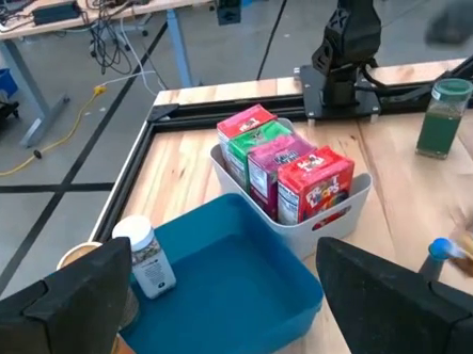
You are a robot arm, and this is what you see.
Operator: Coming at the white-capped jar from the side opposite the gripper: is that from the right or left in the image?
Robot: left
Operator: Answer true or false: in the wrist camera view, the gripper is to the left of the white-capped jar.
Robot: false
